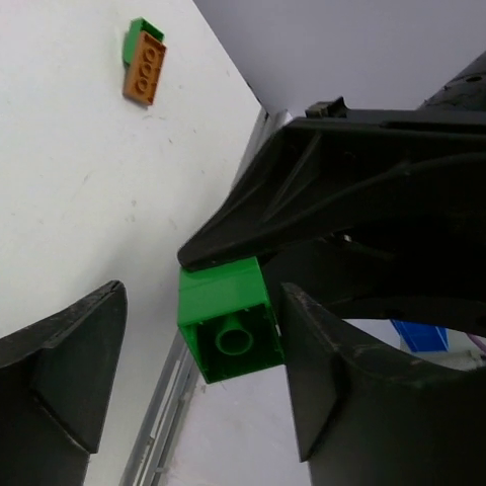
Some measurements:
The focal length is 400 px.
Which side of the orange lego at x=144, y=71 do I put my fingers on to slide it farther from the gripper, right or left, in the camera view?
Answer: right
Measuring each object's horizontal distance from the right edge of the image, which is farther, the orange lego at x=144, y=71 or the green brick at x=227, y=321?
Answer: the orange lego
